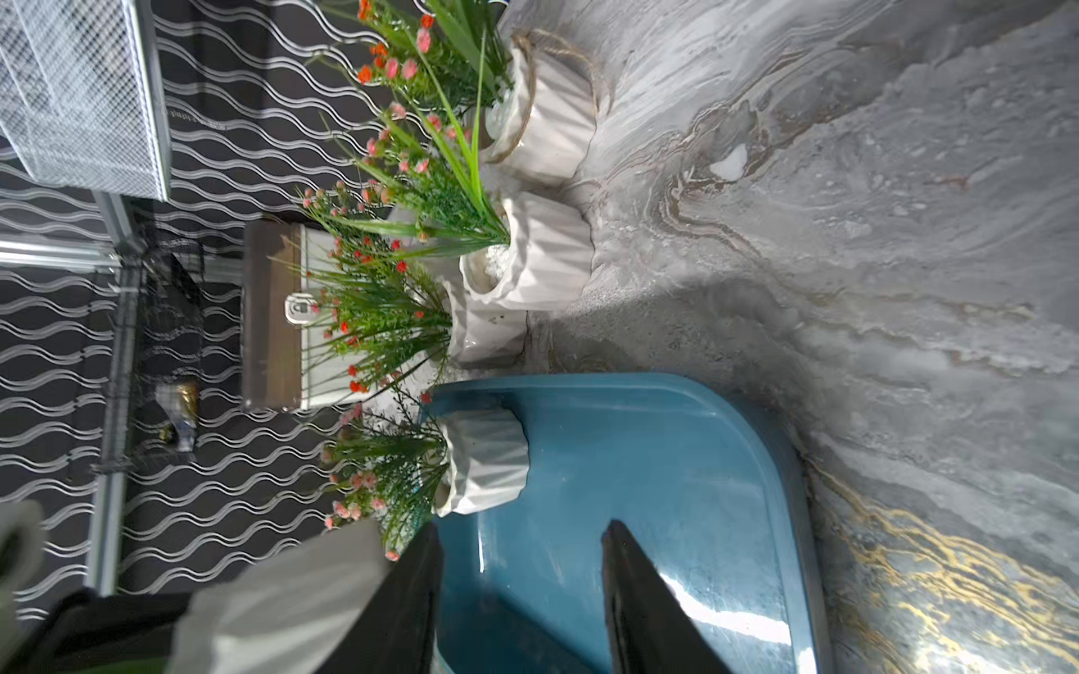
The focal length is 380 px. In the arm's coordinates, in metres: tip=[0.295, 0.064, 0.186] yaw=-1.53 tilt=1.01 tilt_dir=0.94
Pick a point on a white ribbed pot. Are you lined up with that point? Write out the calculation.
White ribbed pot: pixel (485, 476)
Going straight down, the gripper lands at: (780, 451)
Error right in the image ≈ -0.219 m
Error up in the image ≈ -0.049 m
Image right, in the arm's axes = (cos(yaw), sin(yaw)) = (cos(-1.53), sin(-1.53)) = (0.041, -0.999)
Image up, in the arm's axes = (-sin(yaw), cos(yaw)) = (0.999, 0.041)
Move = error right × image right + error up × image up = -0.219 × (0.041, -0.999) + (-0.049) × (0.999, 0.041) = (-0.058, 0.217) m
Target = tip + move = (0.295, 0.064) + (-0.058, 0.217) = (0.237, 0.281) m
Length of the move = √((-0.058)² + 0.217²) = 0.225 m
Lined up (within 0.02 m)? 0.225 ≥ 0.02, so no
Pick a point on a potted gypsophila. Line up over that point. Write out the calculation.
Potted gypsophila: pixel (413, 469)
Going straight down, the gripper lands at: (780, 451)
Error right in the image ≈ -0.262 m
Error up in the image ≈ -0.045 m
Image right, in the arm's axes = (cos(yaw), sin(yaw)) = (cos(-1.53), sin(-1.53)) = (0.041, -0.999)
Image up, in the arm's axes = (-sin(yaw), cos(yaw)) = (0.999, 0.041)
Move = error right × image right + error up × image up = -0.262 × (0.041, -0.999) + (-0.045) × (0.999, 0.041) = (-0.056, 0.260) m
Target = tip + move = (0.295, 0.064) + (-0.056, 0.260) = (0.239, 0.324) m
Length of the move = √((-0.056)² + 0.260²) = 0.266 m
Lined up to begin with (within 0.02 m)? 0.266 ≥ 0.02, so no
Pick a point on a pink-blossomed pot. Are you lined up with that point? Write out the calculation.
Pink-blossomed pot: pixel (545, 134)
Going straight down, the gripper lands at: (780, 451)
Error right in the image ≈ -0.131 m
Error up in the image ≈ 0.209 m
Image right, in the arm's axes = (cos(yaw), sin(yaw)) = (cos(-1.53), sin(-1.53)) = (0.041, -0.999)
Image up, in the arm's axes = (-sin(yaw), cos(yaw)) = (0.999, 0.041)
Move = error right × image right + error up × image up = -0.131 × (0.041, -0.999) + 0.209 × (0.999, 0.041) = (0.203, 0.139) m
Target = tip + move = (0.295, 0.064) + (0.203, 0.139) = (0.498, 0.203) m
Length of the move = √(0.203² + 0.139²) = 0.246 m
Lined up (within 0.02 m)? 0.246 ≥ 0.02, so no
